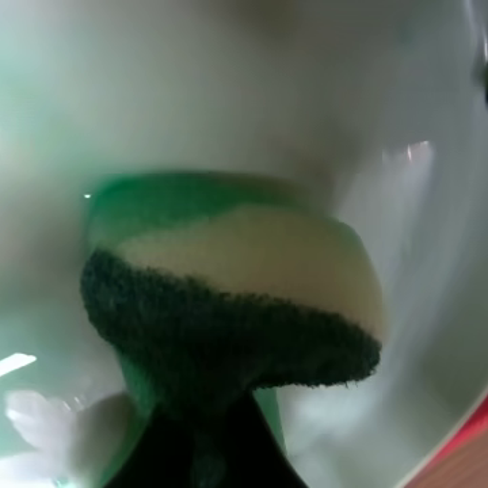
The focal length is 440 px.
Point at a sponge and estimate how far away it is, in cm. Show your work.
Location: (231, 289)
Edges: (191, 174), (263, 387)
Apparent size = √((263 − 191)² + (387 − 174)²) = 225 px
Physical size ≈ 4.2 cm
Distance = focal length × physical size / apparent size = 440 × 4.2 / 225 = 8.2 cm
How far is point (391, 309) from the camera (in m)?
0.124
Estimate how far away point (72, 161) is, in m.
0.074
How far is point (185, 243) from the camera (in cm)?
7.6
